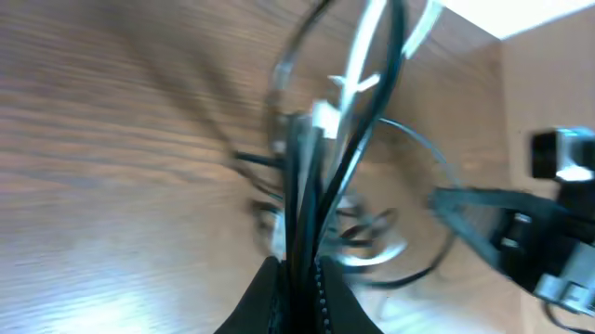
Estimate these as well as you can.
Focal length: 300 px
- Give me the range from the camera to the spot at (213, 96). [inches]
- 12.4 in
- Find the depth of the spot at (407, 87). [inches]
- 21.1 in
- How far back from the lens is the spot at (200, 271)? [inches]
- 11.7 in
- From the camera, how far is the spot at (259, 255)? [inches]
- 13.3 in
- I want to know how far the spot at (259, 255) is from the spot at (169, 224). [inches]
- 4.1 in
